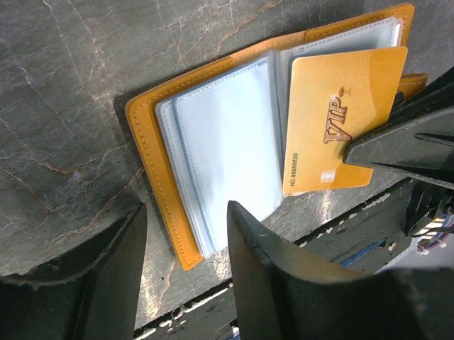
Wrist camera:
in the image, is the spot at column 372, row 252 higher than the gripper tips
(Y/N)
N
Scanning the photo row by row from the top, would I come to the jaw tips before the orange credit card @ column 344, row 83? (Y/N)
N
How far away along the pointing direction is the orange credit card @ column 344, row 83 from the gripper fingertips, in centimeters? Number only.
5.0
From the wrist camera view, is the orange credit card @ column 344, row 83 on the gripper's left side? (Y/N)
N
